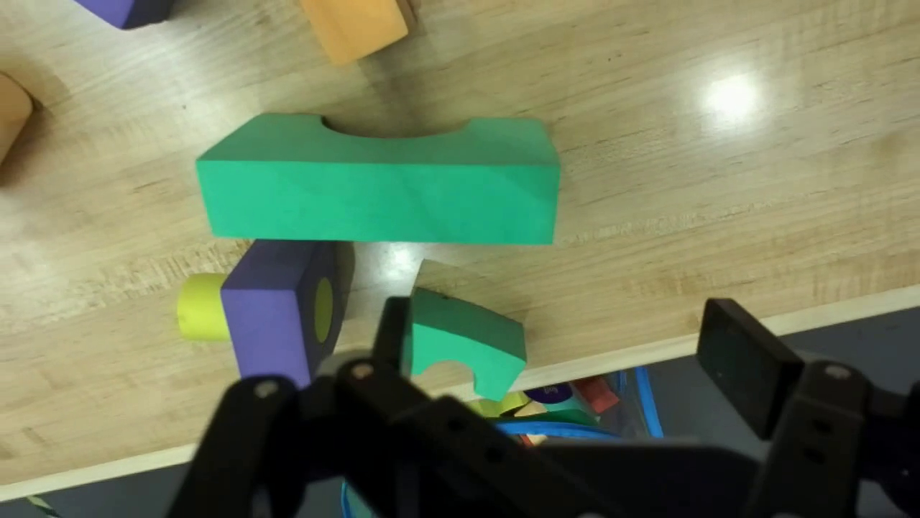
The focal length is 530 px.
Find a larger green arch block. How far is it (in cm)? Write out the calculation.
Position in the image: (381, 201)
Edges: (197, 175), (558, 182)
Size in pixels = √((558 − 197)² + (182 − 175)²) = 361 px
True size ≈ 15.2 cm
Distance from the camera = focal length × true size / size in pixels = 530 × 15.2 / 361 = 22.3 cm
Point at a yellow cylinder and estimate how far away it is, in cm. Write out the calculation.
Position in the image: (204, 306)
Edges: (201, 273), (203, 342)
Size in pixels = √((203 − 201)² + (342 − 273)²) = 69 px
True size ≈ 3.8 cm
Distance from the camera = focal length × true size / size in pixels = 530 × 3.8 / 69 = 29.2 cm
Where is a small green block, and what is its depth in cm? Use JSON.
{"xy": [466, 334], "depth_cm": 32.5}
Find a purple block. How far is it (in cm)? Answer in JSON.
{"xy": [274, 317], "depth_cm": 25.8}
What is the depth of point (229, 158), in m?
0.222
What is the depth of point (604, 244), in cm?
32.3
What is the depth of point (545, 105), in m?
0.281
